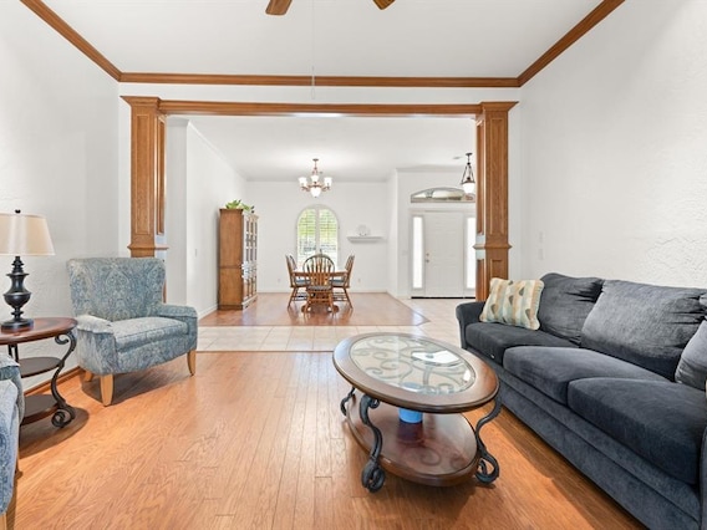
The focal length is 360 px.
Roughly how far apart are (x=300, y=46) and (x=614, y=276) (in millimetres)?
3074

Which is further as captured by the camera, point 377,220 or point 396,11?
point 377,220

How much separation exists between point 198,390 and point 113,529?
139 cm

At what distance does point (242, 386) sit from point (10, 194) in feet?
6.83

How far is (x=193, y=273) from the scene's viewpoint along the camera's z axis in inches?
201

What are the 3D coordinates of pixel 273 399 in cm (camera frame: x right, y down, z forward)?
(-58, 96, 254)

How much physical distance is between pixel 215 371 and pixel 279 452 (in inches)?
58.1

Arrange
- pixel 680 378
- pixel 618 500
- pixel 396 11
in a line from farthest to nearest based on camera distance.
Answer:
pixel 396 11 > pixel 680 378 > pixel 618 500

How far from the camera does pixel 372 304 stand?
7.14 metres

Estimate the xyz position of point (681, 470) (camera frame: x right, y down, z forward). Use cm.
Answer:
(104, 65, 120)

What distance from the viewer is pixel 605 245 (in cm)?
274

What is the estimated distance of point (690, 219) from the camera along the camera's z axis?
6.95ft

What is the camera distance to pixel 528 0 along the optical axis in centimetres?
263

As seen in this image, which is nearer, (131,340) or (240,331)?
(131,340)

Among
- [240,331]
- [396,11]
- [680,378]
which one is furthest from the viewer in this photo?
[240,331]

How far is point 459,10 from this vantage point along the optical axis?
2.69 metres

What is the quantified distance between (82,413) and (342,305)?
4.92 metres

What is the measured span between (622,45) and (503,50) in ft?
3.18

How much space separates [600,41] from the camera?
2752 mm

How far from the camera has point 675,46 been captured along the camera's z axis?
2.19m

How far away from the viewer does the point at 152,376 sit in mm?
2987

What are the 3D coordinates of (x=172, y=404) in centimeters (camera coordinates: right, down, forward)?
(-126, 97, 243)

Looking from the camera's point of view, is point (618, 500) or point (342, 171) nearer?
point (618, 500)
